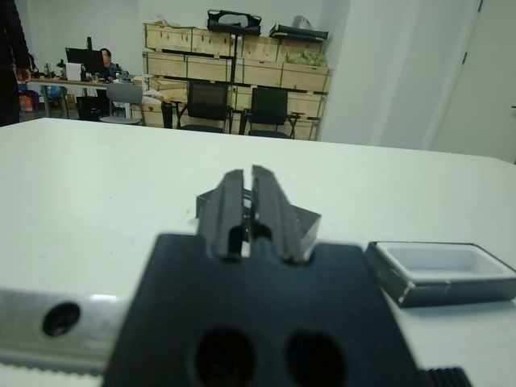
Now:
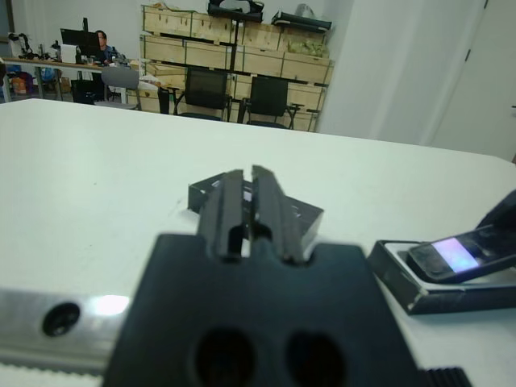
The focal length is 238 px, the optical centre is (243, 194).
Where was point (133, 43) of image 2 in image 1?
[136, 60]
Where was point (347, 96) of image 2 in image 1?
[347, 103]
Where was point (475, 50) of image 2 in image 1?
[472, 53]
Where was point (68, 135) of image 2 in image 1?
[78, 151]
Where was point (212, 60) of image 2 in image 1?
[213, 73]
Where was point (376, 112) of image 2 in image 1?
[376, 117]
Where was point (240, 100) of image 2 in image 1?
[241, 111]
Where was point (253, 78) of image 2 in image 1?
[253, 89]
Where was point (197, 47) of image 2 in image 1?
[198, 62]
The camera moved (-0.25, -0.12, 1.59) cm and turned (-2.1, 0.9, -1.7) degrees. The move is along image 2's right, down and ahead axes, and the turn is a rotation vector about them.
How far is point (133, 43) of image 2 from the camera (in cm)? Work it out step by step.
In image 1: (136, 60)
Lens distortion: small
With the camera's turn undone = (136, 60) rotated by (2.1, -0.9, 1.7) degrees = (133, 44)
Parallax in y = 44 - 43 = 1 px, too small to triangulate
Estimated depth ≈ 306.4 cm
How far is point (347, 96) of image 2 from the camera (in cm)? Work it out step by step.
In image 1: (347, 103)
Lens distortion: small
With the camera's turn undone = (347, 103) rotated by (2.1, -0.9, 1.7) degrees = (347, 97)
Parallax in y = 97 - 96 = 1 px, too small to triangulate
Estimated depth ≈ 238.9 cm
